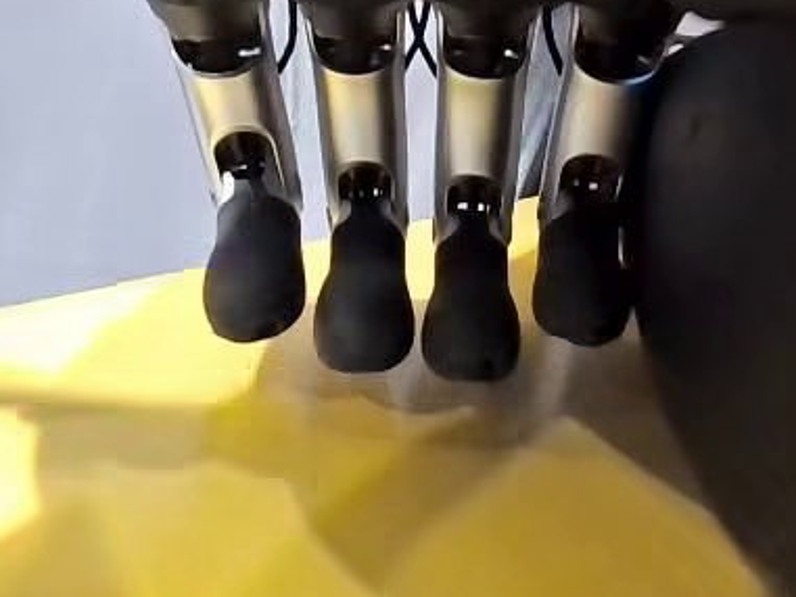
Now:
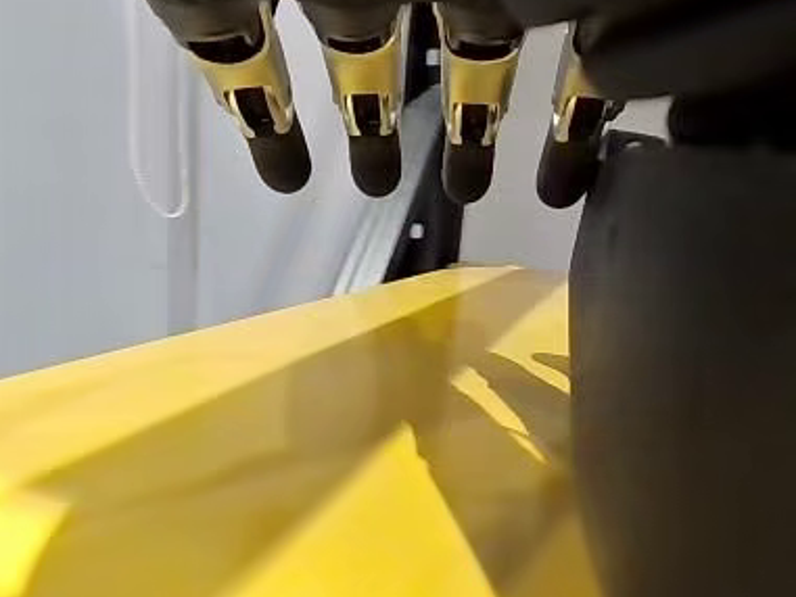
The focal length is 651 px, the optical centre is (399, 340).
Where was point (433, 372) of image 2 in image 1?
hidden
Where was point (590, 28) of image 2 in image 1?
on the gripper
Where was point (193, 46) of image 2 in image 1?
on the gripper
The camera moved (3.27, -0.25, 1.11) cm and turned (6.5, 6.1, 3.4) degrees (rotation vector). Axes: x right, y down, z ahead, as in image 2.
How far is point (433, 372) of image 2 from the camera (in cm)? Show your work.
Match in image 1: hidden, so can't triangulate
Estimated depth ~ 17.0 cm
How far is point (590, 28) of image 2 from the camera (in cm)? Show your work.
Match in image 1: it moves with the camera, so can't triangulate
Estimated depth ~ 7.0 cm
